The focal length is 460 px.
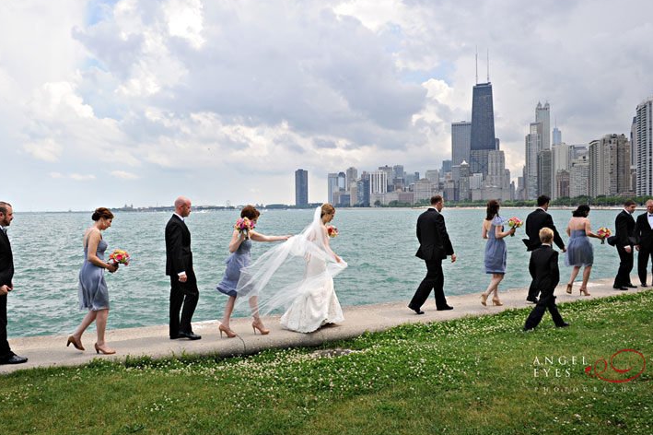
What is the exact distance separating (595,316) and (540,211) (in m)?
3.14

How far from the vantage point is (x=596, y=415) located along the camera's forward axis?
464cm

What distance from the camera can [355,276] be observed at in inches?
1100

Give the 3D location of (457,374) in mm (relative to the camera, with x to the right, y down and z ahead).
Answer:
(1675, 2015, 5902)

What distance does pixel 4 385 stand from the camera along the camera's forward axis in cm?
586

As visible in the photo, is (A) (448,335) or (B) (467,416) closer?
(B) (467,416)

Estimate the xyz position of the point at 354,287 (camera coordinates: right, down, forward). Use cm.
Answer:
(145, 366, 2415)

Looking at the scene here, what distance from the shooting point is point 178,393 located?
18.1ft

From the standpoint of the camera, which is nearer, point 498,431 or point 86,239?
point 498,431

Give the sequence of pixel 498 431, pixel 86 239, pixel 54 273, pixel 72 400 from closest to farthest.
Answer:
pixel 498 431 < pixel 72 400 < pixel 86 239 < pixel 54 273

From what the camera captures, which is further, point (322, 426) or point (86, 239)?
point (86, 239)

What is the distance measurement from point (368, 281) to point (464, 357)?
1966 cm

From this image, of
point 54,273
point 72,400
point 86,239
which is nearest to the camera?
point 72,400

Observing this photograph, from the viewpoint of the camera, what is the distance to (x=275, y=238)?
325 inches

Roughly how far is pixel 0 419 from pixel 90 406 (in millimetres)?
847

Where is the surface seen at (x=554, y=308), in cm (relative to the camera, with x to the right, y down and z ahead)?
(407, 162, 822)

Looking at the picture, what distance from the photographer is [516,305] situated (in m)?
11.2

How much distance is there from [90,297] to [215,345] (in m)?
2.06

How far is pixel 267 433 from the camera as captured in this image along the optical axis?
4.60 m

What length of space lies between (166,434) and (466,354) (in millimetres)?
4247

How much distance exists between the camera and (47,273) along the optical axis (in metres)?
31.1

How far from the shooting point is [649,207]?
12.7 meters

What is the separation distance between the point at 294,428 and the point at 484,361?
120 inches
